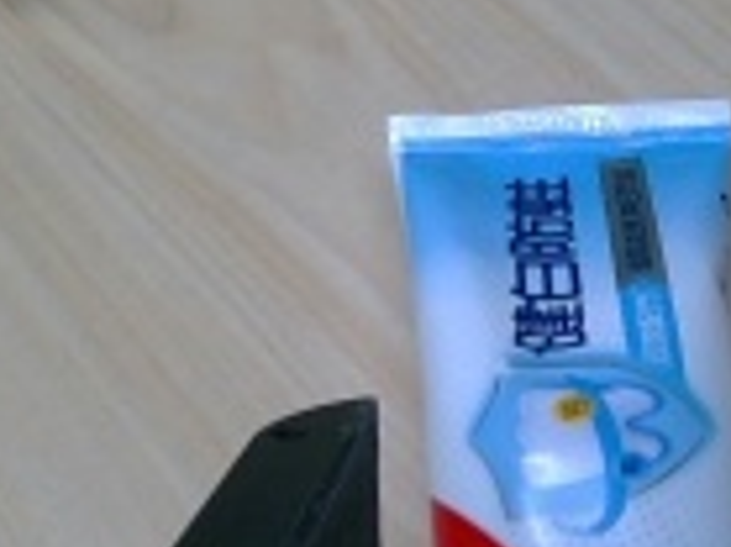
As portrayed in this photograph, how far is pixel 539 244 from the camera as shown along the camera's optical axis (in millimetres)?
170

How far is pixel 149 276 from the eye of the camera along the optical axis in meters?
0.209

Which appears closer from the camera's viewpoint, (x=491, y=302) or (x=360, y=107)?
(x=491, y=302)

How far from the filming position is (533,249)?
16.9 cm

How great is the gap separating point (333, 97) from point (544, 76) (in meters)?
0.040

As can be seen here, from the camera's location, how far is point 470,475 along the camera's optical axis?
14.3 centimetres

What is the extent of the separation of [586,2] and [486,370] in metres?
0.103

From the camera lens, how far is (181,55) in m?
0.240

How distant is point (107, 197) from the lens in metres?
0.221

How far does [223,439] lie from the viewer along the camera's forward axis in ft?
0.611

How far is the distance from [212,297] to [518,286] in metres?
0.062

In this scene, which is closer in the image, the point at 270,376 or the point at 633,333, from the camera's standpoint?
the point at 633,333

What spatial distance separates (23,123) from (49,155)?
0.011 m

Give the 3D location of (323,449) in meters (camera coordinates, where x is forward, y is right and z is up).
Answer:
(0.091, -0.003, -0.014)

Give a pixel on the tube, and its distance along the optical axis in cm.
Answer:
[586, 344], 15.4 cm

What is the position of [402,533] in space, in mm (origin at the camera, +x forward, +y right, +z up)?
(170, 6, -39)

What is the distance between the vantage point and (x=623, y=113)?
193 mm

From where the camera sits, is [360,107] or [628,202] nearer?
[628,202]
